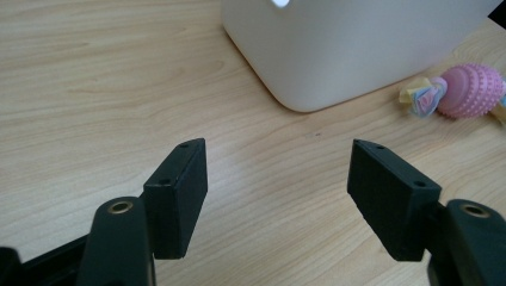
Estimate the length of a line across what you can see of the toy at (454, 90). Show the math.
Physical size ≈ 5.3 cm
Edges: (452, 117), (456, 66)
Apparent size = sqrt((456 - 452)^2 + (117 - 66)^2) = 51 px
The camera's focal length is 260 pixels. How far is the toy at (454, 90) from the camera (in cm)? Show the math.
Distance from the camera = focal length * physical size / apparent size = 260 * 5.3 / 51 = 27.0 cm
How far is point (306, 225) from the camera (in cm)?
19.2
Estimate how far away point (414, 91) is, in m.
0.26
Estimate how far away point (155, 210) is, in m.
0.07
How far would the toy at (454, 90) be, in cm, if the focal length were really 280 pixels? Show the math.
Distance from the camera = focal length * physical size / apparent size = 280 * 5.3 / 51 = 29.1 cm
